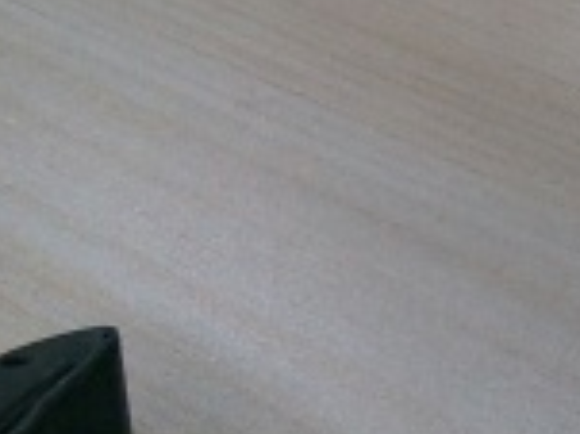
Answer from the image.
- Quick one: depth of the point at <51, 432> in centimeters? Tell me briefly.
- Roughly 7.0 cm.
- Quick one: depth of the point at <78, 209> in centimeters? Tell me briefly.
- Roughly 12.3 cm.
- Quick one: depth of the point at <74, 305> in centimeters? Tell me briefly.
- Roughly 11.5 cm.
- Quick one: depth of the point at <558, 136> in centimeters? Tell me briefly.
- Roughly 11.6 cm.
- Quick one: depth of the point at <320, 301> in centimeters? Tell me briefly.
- Roughly 10.9 cm.
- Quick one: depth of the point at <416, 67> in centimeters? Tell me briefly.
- Roughly 12.6 cm.
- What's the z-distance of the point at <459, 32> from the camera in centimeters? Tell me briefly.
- Depth: 12.8 cm.
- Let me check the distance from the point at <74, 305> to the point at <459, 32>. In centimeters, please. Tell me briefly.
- Somewhere around 6.8 cm.
